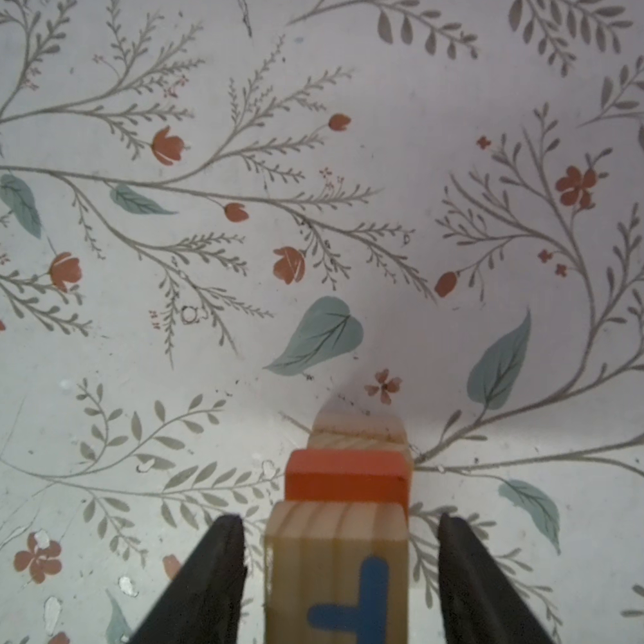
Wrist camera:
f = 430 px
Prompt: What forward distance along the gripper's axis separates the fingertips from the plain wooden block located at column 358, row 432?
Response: around 3.9 cm

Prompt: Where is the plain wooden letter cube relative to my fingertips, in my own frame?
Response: 0.0 cm right / 0.1 cm down / 1.0 cm back

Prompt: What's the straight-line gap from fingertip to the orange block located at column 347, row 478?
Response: around 1.3 cm

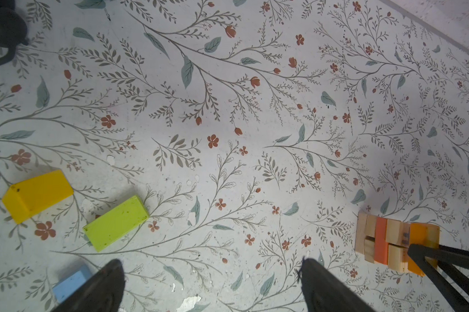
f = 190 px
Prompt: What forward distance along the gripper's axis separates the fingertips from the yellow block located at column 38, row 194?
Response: around 9.2 cm

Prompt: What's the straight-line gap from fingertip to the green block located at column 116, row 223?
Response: around 15.4 cm

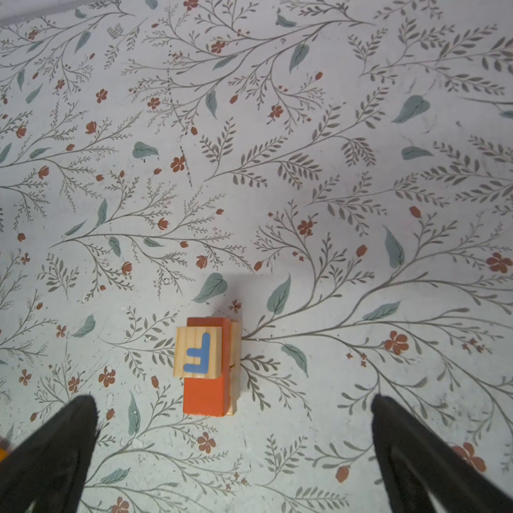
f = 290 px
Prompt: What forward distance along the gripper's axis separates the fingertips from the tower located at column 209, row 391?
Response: around 7.0 cm

